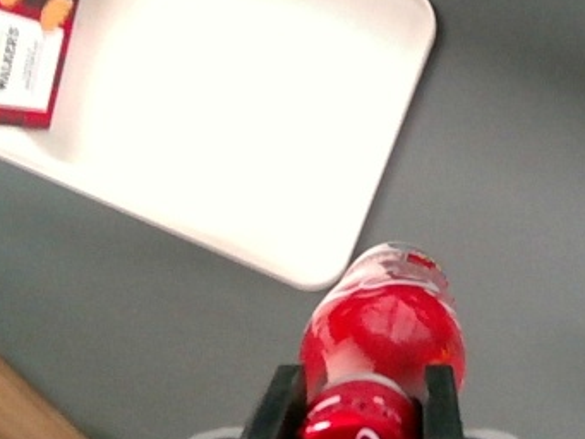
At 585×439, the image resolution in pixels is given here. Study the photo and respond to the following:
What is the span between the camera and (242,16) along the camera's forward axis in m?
0.57

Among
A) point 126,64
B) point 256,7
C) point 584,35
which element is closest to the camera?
point 584,35

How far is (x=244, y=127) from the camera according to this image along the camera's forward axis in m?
0.58

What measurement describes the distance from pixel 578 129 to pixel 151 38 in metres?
0.38

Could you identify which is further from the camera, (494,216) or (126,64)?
(126,64)

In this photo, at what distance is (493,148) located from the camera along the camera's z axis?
1.720ft

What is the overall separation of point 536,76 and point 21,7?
1.348ft

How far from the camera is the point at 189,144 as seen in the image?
1.954 feet

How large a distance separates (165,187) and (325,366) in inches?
18.16

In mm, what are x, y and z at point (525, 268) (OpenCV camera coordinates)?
(191, 41, 525)

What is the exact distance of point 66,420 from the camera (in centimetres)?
64.9

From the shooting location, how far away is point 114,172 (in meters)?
0.62

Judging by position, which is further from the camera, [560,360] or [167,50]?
[167,50]

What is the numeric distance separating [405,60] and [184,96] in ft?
0.65

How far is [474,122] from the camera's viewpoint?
0.53 metres

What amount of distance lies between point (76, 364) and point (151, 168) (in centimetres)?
19.2

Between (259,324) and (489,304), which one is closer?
(489,304)

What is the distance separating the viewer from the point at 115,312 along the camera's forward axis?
0.63 meters

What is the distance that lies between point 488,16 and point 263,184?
23.7 centimetres

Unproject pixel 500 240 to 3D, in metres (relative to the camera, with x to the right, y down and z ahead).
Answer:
(0.170, 0.018, 0.529)

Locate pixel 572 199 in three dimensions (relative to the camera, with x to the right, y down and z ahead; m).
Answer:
(0.226, -0.015, 0.510)

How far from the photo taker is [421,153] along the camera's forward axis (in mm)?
541

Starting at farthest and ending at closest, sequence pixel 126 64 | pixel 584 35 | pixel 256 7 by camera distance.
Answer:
1. pixel 126 64
2. pixel 256 7
3. pixel 584 35
